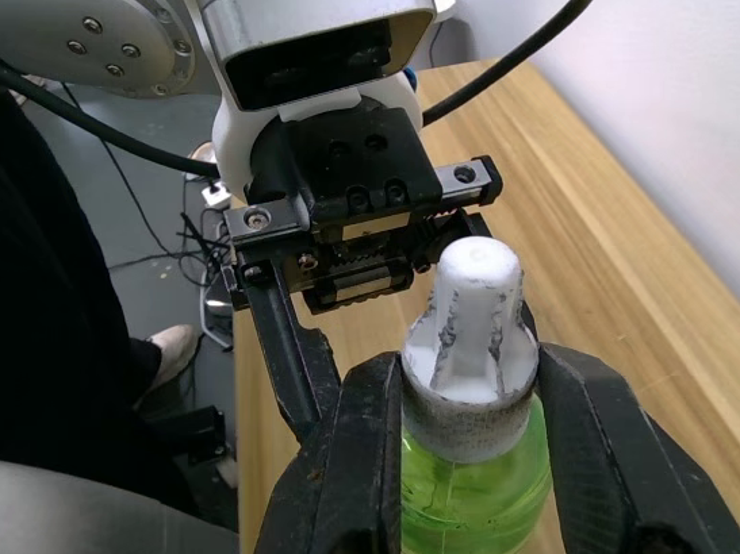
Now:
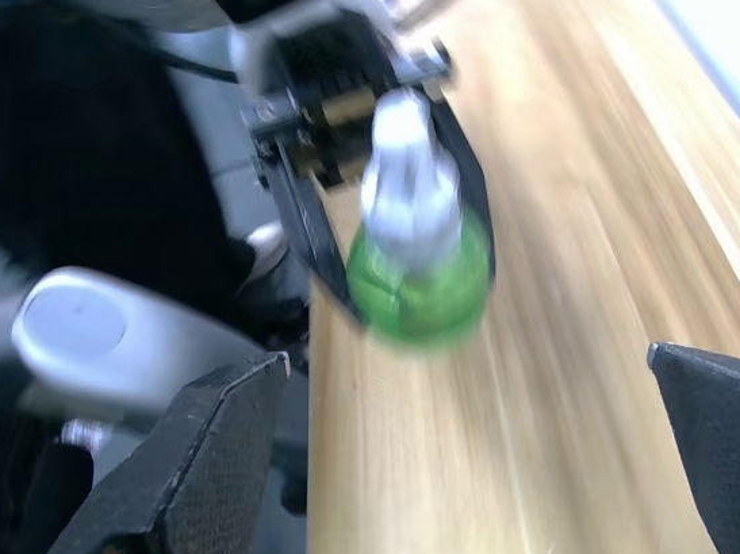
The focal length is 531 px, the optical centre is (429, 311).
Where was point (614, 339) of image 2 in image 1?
hidden
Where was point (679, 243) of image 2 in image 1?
[651, 371]
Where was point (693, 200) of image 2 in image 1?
[654, 321]
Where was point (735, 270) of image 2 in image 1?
[713, 400]
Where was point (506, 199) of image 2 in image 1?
hidden
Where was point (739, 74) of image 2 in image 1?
[669, 185]
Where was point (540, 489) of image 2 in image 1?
out of view
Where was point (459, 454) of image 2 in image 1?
out of view
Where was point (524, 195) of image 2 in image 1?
hidden
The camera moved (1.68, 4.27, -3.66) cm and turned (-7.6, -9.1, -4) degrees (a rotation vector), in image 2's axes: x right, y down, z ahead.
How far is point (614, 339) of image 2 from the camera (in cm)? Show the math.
In image 1: hidden, so can't triangulate
Depth ~ 26.1 cm
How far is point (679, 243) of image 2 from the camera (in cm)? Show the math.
In image 1: (651, 371)
Lens distortion: small
Without the rotation = (651, 371) rotated by (7.6, 9.1, 4) degrees = (753, 322)
Parallax in y = 322 - 243 = 79 px
Pixels from centre = 322 - 311 = 11 px
Depth = (focal length * move down - pixels from centre * move ahead) / parallax = (531 * 4.27 - 11 * (-3.66)) / 79 = (2267.37 - (-40.26)) / 79 = 2307.63 / 79 = 29.2 cm
